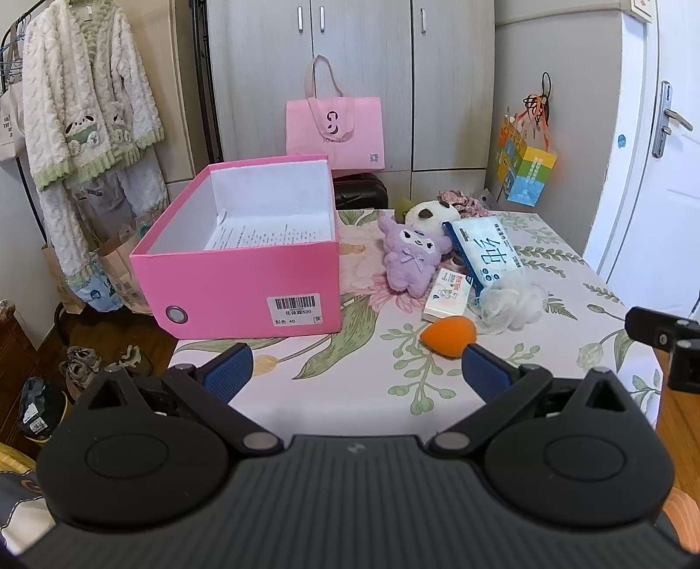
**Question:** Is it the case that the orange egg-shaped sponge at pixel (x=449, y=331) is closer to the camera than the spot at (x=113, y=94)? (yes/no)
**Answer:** yes

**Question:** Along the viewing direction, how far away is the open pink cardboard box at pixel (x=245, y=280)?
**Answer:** 28.2 centimetres

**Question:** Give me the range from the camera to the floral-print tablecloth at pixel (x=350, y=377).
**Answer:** 28.9 centimetres

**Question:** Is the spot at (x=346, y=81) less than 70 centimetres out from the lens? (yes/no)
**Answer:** no

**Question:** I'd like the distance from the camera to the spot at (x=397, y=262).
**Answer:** 37.9 centimetres

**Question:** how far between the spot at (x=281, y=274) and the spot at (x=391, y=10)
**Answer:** 109.0 centimetres

